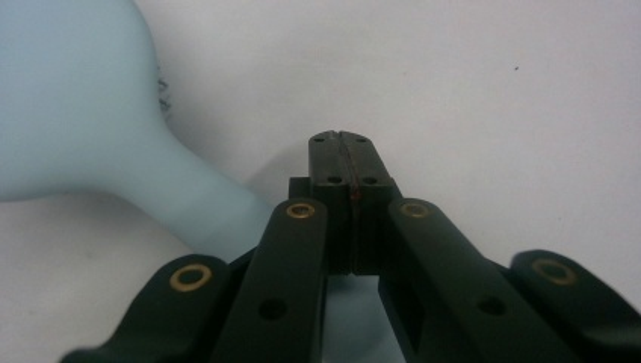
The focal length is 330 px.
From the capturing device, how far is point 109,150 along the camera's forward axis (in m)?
0.088

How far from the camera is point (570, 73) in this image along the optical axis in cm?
13.6

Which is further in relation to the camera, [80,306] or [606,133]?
[606,133]

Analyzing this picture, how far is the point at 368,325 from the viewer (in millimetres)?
113

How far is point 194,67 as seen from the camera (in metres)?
0.123

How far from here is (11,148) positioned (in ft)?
0.264

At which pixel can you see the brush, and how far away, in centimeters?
(83,120), 8.6 centimeters

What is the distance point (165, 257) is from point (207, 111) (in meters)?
0.054

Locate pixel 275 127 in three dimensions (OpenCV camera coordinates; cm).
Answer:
(-1.7, -2.0, 12.2)

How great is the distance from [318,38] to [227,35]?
0.115 ft

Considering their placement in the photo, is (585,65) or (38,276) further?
(585,65)

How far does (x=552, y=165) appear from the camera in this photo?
0.128 metres

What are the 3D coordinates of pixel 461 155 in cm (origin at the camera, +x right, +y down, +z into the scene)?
(5.4, -1.0, 12.6)

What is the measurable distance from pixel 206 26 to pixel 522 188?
137 mm

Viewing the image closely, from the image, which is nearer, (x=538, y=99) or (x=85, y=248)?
(x=85, y=248)

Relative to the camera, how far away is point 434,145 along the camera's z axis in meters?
0.126

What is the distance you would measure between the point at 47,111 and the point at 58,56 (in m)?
0.014

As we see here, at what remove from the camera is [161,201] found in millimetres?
92
